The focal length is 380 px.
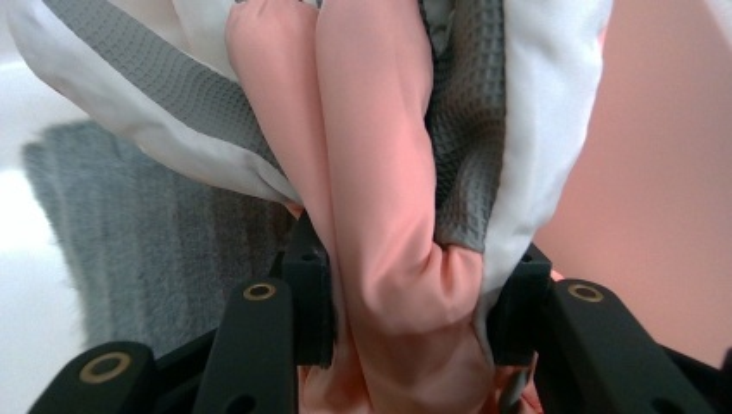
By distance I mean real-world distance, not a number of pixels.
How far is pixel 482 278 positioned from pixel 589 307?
1.9cm

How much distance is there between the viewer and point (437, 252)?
0.071m

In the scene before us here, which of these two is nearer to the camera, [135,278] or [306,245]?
[306,245]

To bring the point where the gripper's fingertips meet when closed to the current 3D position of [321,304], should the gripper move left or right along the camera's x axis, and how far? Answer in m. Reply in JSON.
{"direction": "left", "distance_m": 0.018}

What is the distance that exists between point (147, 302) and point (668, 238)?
1.057 feet

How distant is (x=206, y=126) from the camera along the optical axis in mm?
85

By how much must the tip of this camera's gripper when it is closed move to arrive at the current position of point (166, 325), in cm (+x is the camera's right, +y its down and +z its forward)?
(-9.2, 4.1, 4.0)

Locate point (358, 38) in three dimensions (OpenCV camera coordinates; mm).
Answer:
(-1, -29, 64)

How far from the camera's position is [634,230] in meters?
0.252

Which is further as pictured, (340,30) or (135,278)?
(135,278)

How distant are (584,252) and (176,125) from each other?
0.241 meters

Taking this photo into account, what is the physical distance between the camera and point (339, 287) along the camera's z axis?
77 mm

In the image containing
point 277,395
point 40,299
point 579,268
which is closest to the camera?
point 277,395

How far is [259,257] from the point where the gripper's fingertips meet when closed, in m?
0.082

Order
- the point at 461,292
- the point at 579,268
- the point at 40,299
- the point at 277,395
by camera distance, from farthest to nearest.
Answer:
the point at 579,268 > the point at 40,299 > the point at 461,292 > the point at 277,395

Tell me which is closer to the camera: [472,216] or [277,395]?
[277,395]

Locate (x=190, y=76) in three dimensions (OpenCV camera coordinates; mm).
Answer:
(-41, -31, 88)

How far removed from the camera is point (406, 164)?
6.7 centimetres

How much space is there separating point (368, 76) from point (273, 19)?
0.075ft

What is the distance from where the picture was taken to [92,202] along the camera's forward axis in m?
0.154

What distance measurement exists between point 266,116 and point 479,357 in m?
0.065

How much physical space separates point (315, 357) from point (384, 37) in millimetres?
64

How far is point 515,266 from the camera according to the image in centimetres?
7.3

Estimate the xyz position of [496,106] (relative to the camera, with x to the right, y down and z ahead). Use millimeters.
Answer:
(22, -17, 64)

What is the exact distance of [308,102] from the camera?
0.073 m

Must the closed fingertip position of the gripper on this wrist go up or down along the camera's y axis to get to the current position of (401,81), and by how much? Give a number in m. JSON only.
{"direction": "up", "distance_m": 0.029}

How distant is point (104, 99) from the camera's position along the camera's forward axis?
0.083m
